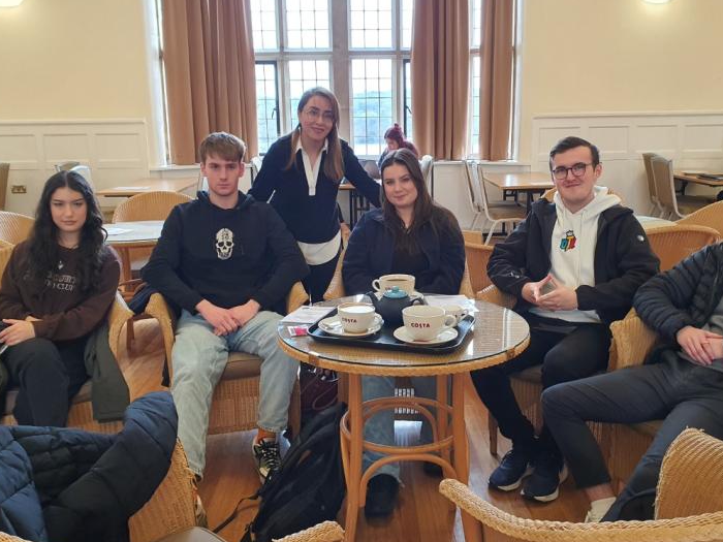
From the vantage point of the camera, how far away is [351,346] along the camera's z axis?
154 centimetres

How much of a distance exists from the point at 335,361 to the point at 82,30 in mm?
5497

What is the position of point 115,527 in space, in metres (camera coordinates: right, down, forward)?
(-0.39, 0.40, 1.01)

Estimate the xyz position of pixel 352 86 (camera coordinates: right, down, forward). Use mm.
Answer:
(-88, -1907, 6500)

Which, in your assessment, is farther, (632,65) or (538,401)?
(632,65)

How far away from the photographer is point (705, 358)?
5.41ft

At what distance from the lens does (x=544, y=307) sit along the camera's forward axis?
206cm

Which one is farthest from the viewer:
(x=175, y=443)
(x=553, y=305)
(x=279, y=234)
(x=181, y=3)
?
(x=181, y=3)

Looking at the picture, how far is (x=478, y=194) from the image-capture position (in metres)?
5.40

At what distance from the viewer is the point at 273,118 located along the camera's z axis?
654 centimetres

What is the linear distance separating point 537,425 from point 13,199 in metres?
5.71

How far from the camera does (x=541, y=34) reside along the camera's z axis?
5.81m

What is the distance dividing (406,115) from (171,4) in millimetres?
2426

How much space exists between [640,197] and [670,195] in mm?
963

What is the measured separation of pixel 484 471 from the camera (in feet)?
7.07

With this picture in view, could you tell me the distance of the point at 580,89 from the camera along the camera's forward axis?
5928 millimetres

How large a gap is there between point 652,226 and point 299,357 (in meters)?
2.06

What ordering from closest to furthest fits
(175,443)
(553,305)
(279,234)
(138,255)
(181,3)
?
(175,443), (553,305), (279,234), (138,255), (181,3)

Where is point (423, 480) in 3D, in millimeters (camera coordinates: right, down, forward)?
(210, 703, 2105)

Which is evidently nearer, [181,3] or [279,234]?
[279,234]

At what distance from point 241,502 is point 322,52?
5.34 m

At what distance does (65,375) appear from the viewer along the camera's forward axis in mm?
1933
